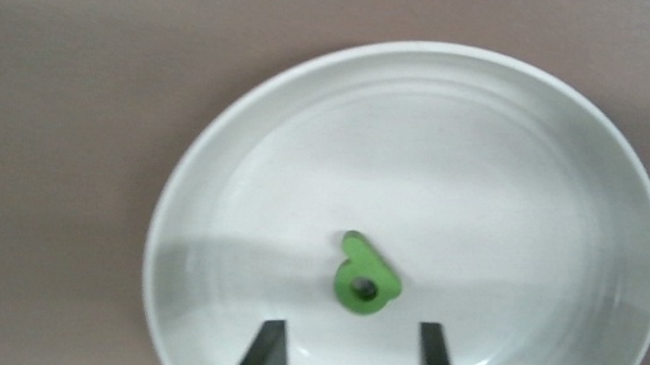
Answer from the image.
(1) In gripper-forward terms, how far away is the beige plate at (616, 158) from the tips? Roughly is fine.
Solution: 2 cm
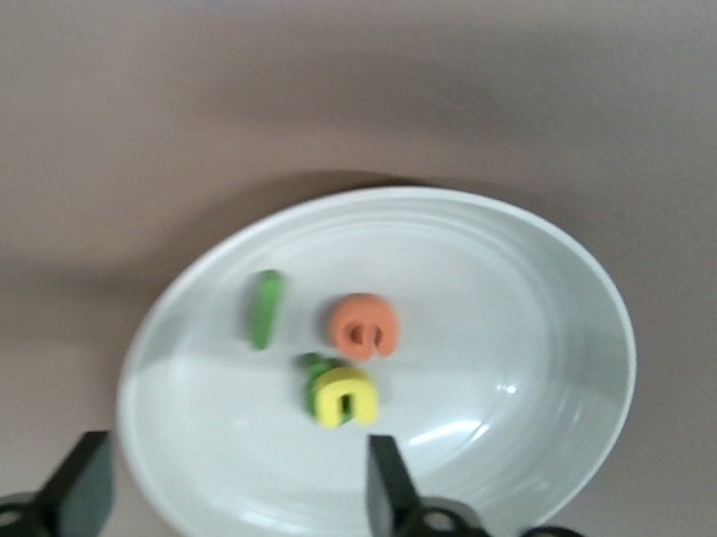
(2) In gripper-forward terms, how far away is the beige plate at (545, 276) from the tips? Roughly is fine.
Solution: 6 cm
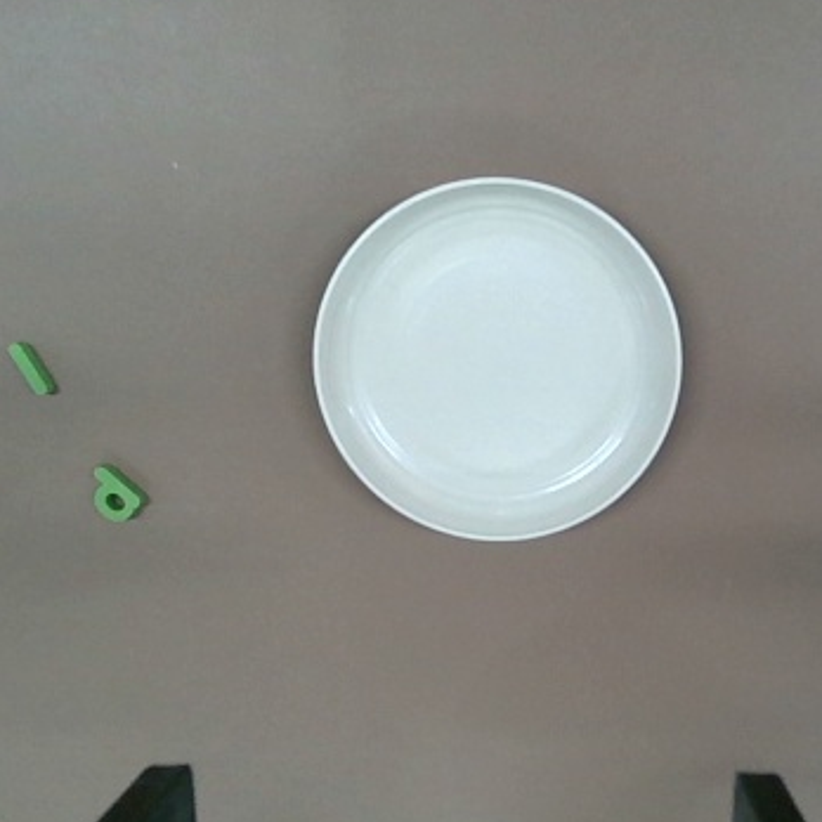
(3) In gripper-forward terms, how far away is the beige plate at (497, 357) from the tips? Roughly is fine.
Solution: 36 cm
